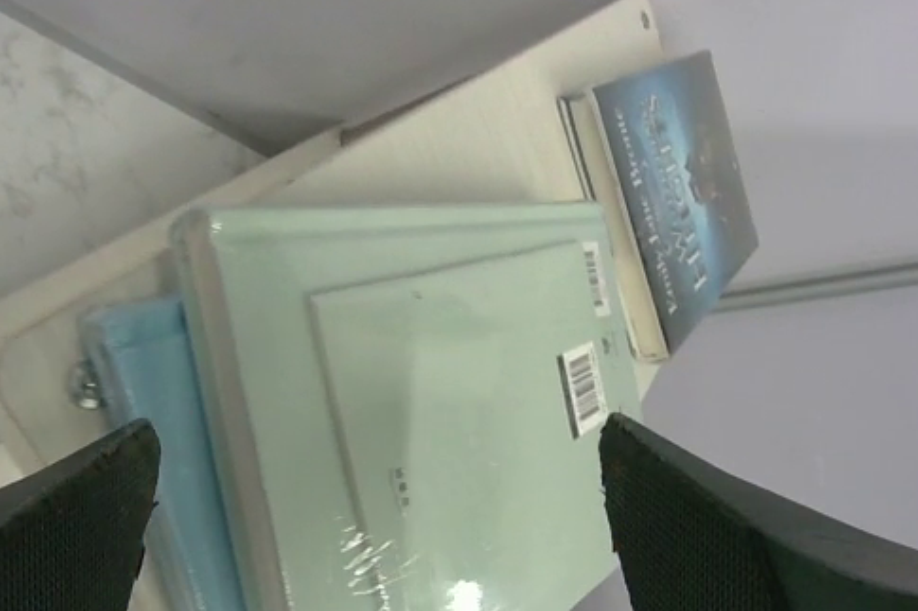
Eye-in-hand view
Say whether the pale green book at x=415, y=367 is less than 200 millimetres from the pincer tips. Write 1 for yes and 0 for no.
1
